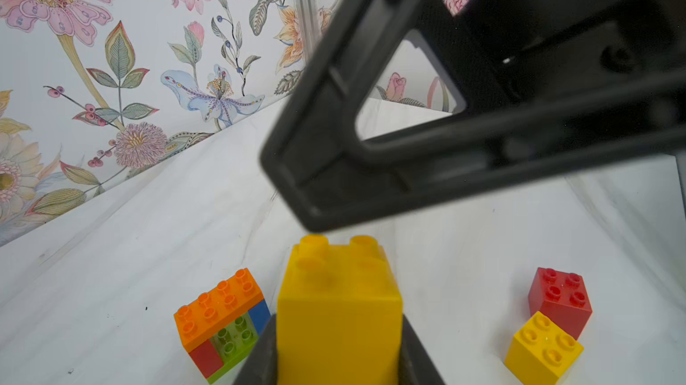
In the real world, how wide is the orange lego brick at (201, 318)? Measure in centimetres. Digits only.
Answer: 3.0
